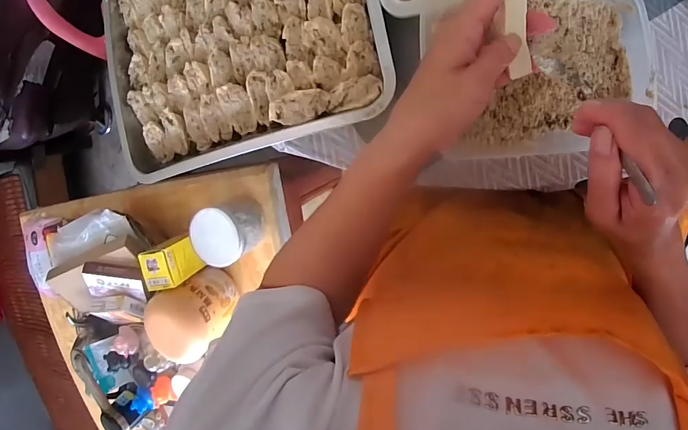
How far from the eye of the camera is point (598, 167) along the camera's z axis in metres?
0.209

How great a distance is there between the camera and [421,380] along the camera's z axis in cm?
20.5

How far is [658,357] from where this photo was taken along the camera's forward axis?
0.591 feet

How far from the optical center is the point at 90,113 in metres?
1.265

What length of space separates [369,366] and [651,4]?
0.443 metres

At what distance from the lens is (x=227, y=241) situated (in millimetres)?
551

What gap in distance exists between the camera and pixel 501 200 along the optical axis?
0.438 m

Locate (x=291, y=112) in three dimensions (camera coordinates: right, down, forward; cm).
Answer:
(-5.2, -9.6, 39.3)

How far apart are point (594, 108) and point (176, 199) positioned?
0.628 meters

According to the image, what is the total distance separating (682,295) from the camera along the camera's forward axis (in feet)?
0.843

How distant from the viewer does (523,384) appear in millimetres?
204

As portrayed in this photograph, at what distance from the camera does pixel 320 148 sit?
1.459 feet

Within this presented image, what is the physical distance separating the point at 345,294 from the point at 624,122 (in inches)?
9.86

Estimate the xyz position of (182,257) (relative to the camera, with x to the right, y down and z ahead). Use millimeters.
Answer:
(-239, 61, 583)

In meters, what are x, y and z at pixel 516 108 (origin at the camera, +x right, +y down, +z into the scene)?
(0.157, -0.099, 0.356)
